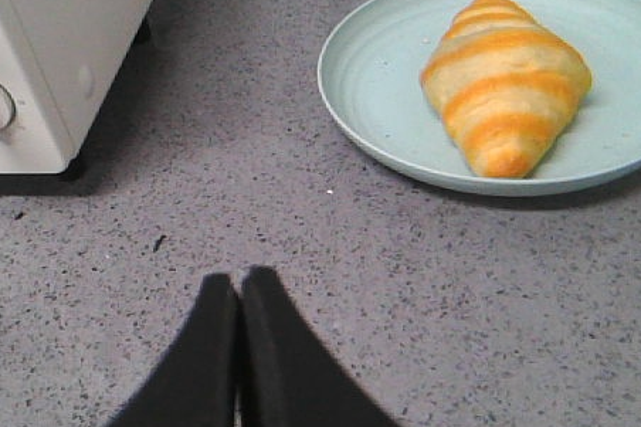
If you cut the photo in half but wanted to keep the part of the plate located at [633, 114], which half would you keep, left or right? right
Which side border of the image, right or left, has more space between it and the plate located at [633, 114]? left
